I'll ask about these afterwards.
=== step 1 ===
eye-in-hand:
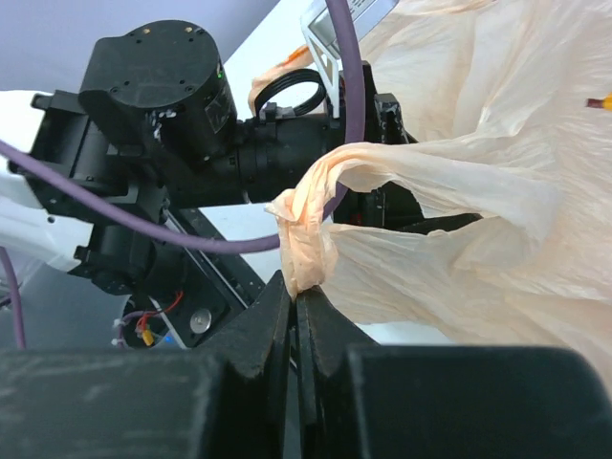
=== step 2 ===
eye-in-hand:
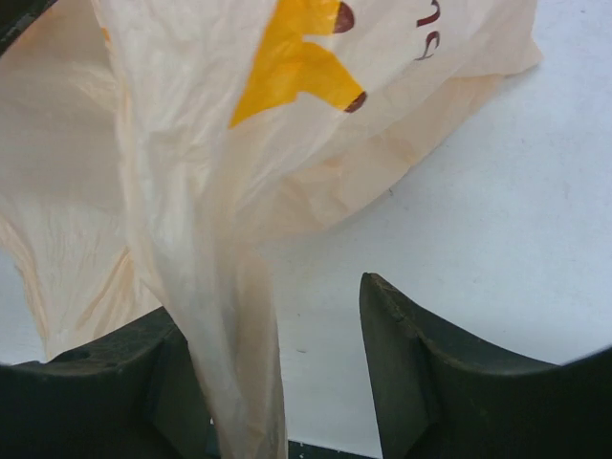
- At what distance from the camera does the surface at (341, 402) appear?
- roughly 0.265 m
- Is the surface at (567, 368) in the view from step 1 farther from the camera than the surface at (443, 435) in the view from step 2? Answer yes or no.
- no
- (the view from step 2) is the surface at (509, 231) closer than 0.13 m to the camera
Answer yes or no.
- no
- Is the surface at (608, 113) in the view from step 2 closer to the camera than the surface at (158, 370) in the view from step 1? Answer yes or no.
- no
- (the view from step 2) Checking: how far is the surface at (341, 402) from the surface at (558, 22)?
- roughly 0.293 m
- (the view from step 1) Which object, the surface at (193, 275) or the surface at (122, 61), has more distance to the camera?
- the surface at (193, 275)
